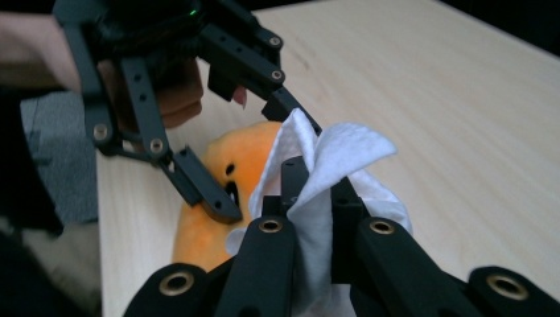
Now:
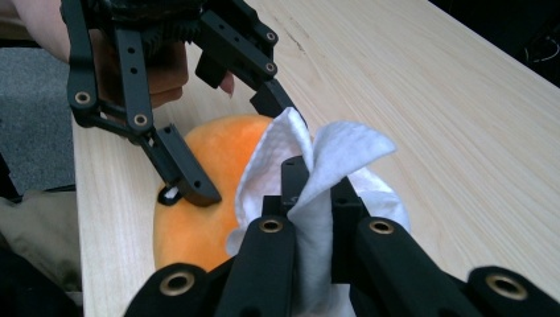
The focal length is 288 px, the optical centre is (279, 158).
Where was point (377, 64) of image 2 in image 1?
[386, 73]
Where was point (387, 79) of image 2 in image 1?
[398, 88]
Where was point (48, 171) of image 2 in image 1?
[91, 202]
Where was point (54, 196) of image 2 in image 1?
[89, 227]
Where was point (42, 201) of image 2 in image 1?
[77, 233]
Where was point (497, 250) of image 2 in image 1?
[531, 262]
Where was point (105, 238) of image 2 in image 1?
[124, 267]
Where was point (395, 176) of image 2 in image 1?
[410, 187]
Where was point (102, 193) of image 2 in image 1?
[122, 224]
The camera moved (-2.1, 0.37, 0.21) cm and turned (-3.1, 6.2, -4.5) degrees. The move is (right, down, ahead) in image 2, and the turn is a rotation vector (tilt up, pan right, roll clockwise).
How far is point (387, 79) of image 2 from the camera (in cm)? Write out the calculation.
Match in image 1: (398, 88)
Lens distortion: small
Without the rotation = (398, 88) rotated by (3.1, -6.2, 4.5) degrees = (370, 83)
Shift in x = 370 - 387 = -17 px
Pixels from centre = 370 - 279 = 91 px
Depth = (focal length · move right - pixels from centre · move ahead) / shift = (288 · (-2.1) - 91 · 0.21) / (-17) = (-604.8 - 19.11) / (-17) = -623.91 / (-17) = 36.7 cm
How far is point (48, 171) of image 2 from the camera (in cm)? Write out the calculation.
Match in image 1: (91, 202)
Lens distortion: small
Without the rotation = (91, 202) rotated by (3.1, -6.2, 4.5) degrees = (42, 172)
Shift in x = 42 - 48 = -6 px, too small to triangulate
Estimated depth ≈ 94.1 cm
